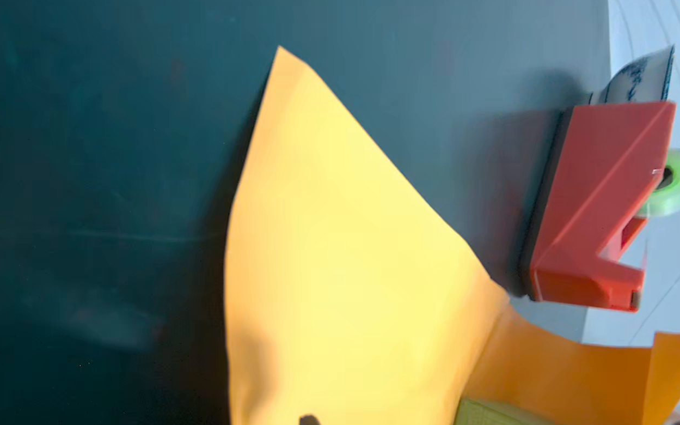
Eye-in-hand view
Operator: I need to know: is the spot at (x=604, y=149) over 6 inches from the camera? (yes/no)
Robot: yes
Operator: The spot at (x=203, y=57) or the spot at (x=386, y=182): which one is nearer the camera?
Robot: The closer one is the spot at (x=203, y=57).
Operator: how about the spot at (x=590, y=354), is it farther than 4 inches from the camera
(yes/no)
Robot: yes
